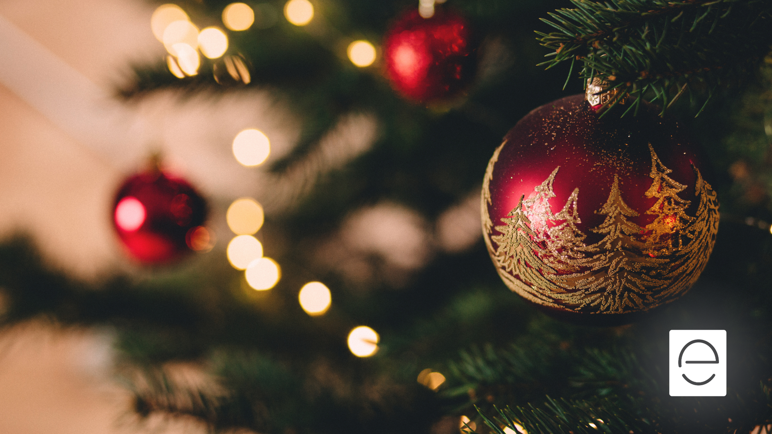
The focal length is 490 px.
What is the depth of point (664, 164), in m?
0.16
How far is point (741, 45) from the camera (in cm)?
15.8
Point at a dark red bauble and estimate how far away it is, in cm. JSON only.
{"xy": [598, 211], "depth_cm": 15.7}
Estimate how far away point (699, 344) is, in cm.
19.6
